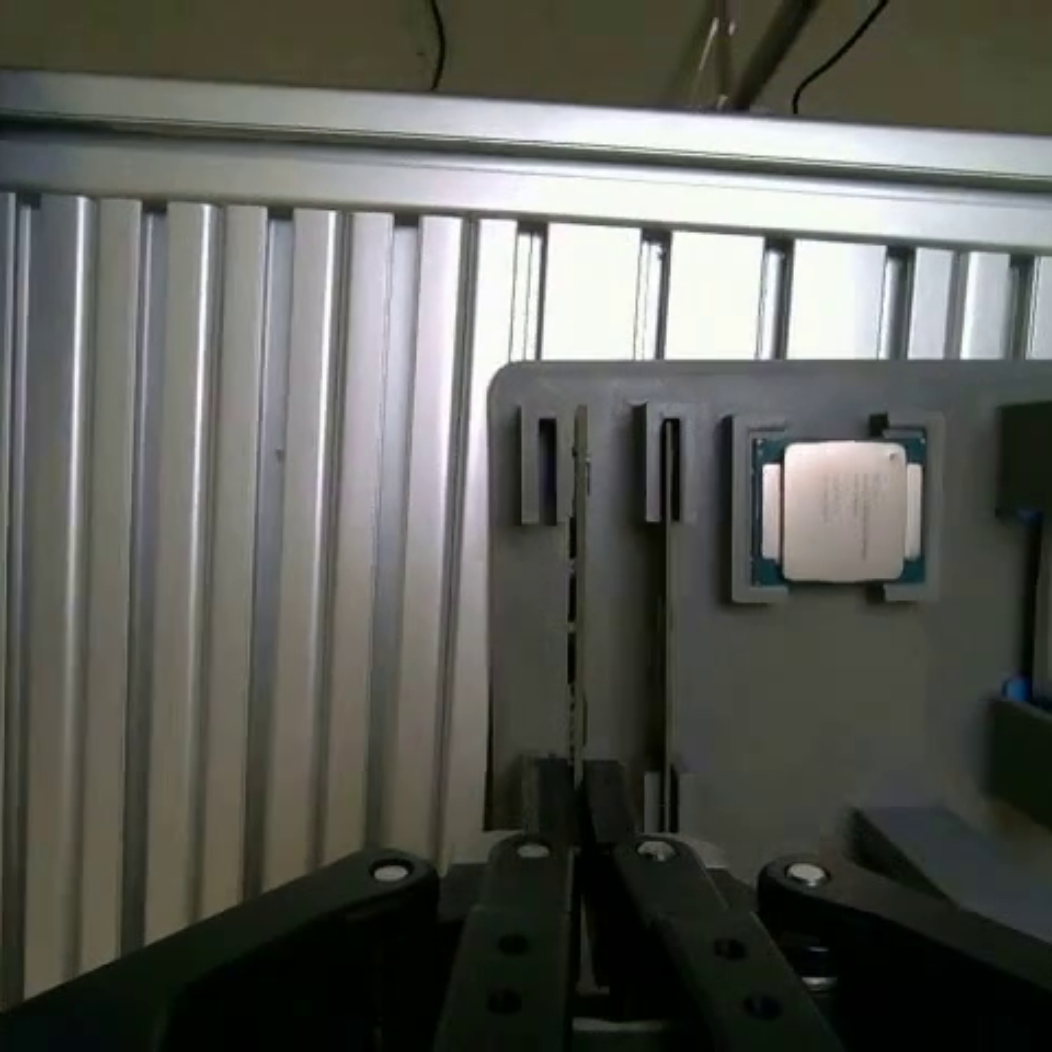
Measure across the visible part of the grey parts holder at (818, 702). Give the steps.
Physical span ≈ 17.1 cm
Edges: (492, 615), (1026, 615)
Apparent span = 1026 - 492 = 534 px
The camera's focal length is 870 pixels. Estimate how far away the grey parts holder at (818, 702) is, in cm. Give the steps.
Distance from the camera = focal length · physical span / apparent span = 870 · 17.1 / 534 = 27.9 cm
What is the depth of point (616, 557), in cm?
27.2
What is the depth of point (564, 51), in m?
1.080
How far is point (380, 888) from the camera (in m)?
0.097
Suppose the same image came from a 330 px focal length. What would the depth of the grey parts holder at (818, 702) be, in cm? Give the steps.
Distance from the camera = focal length · physical span / apparent span = 330 · 17.1 / 534 = 10.6 cm
